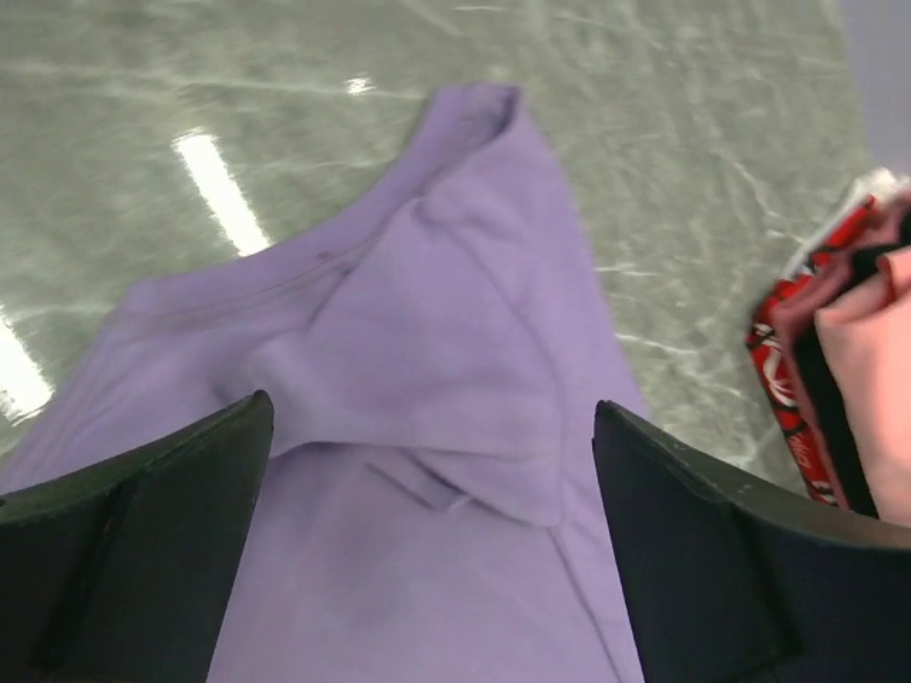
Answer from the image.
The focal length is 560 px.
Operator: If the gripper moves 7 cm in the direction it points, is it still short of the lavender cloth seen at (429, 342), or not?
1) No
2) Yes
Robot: 2)
